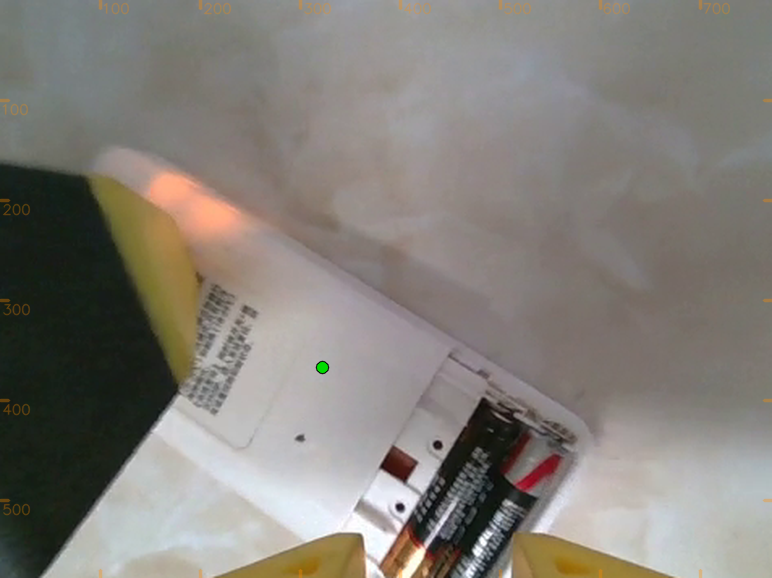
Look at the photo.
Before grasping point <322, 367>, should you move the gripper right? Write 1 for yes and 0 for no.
0
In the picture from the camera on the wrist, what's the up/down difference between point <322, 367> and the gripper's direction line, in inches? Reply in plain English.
Jog 0.3 in up.
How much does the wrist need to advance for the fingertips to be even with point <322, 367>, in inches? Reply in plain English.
1.8 in ahead.
